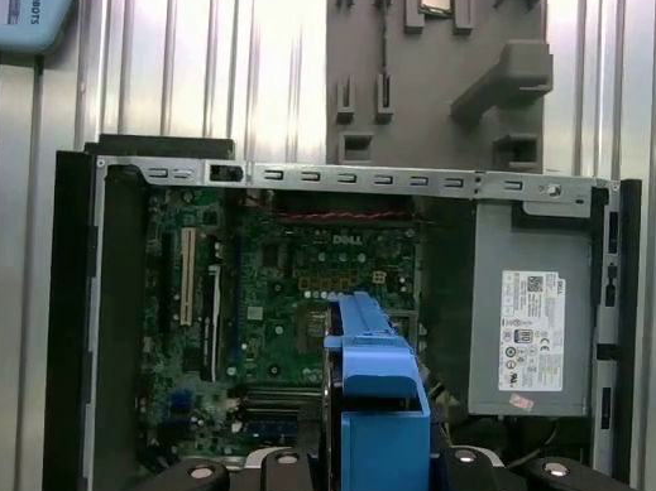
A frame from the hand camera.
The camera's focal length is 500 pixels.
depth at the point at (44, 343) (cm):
47
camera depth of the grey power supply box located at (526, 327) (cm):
32
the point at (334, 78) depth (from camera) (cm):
47
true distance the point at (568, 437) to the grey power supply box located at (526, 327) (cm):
9
